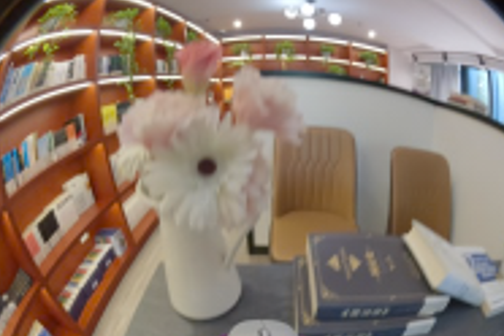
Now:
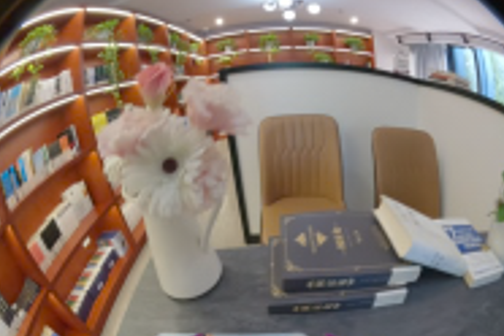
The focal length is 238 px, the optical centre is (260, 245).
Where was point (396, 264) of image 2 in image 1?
[428, 294]
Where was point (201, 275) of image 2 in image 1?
[221, 294]
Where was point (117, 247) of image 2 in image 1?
[116, 246]
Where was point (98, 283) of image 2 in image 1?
[93, 281]
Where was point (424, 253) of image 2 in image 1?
[454, 284]
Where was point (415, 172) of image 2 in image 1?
[430, 194]
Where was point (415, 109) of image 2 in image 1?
[431, 131]
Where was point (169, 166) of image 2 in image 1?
[205, 168]
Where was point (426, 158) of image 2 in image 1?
[441, 181]
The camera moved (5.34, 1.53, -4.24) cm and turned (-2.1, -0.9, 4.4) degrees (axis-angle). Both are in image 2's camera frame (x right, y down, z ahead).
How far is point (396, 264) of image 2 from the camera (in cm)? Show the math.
Match in image 1: (428, 294)
Lens distortion: too large to triangulate
Depth by eye ≈ 33.9 cm
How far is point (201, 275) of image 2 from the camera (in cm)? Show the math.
Match in image 1: (221, 294)
Lens distortion: small
Corrected for the turn = (221, 294) rotated by (2.1, 0.9, -4.4) degrees = (229, 288)
Shift in x = 229 - 201 = 28 px
Pixels from centre = 229 - 260 = -31 px
Depth = (focal length · move right - pixels from centre · move ahead) / shift = (238 · 5.34 - (-31) · (-4.24)) / 28 = (1270.92 - 131.44) / 28 = 1139.48 / 28 = 40.7 cm
